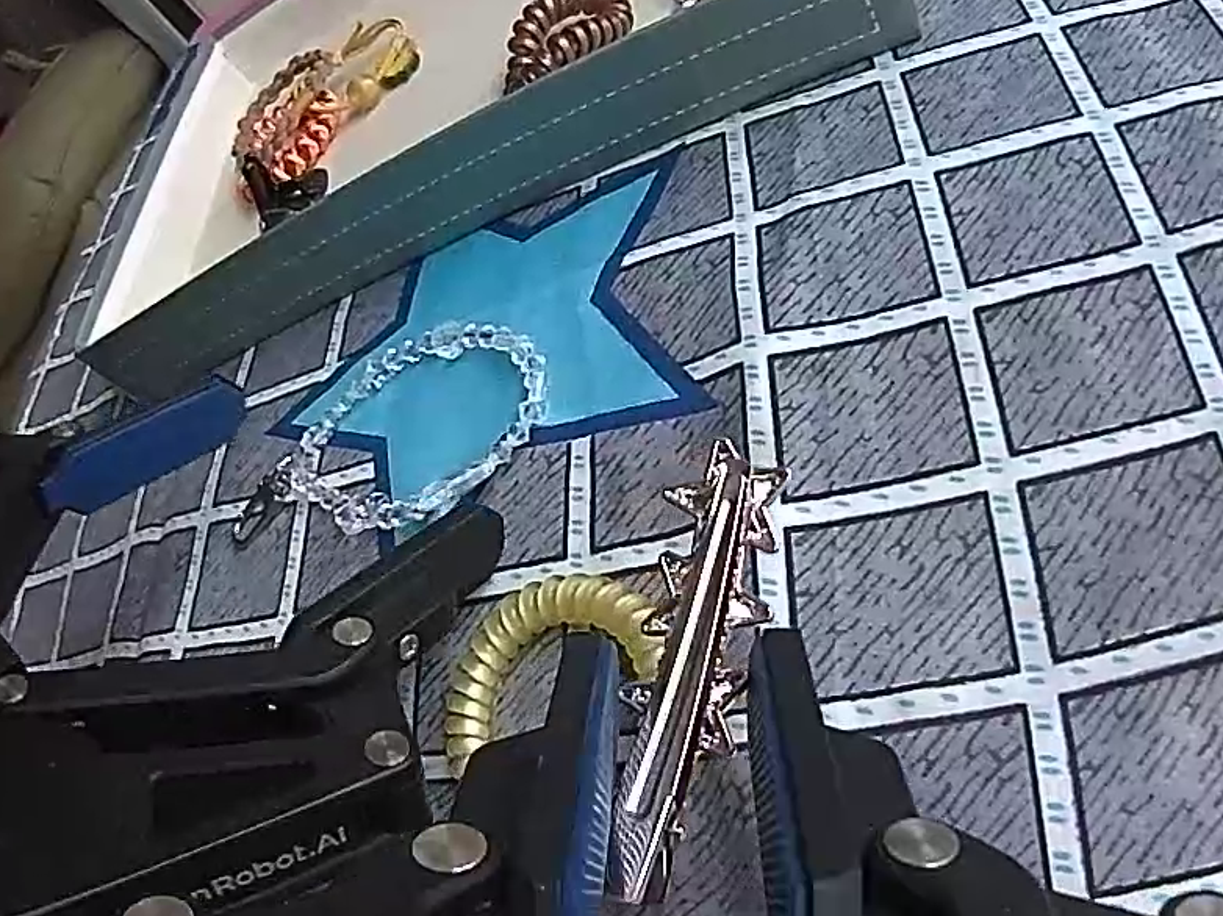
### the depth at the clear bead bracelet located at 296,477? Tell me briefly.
I'd estimate 0.242 m.

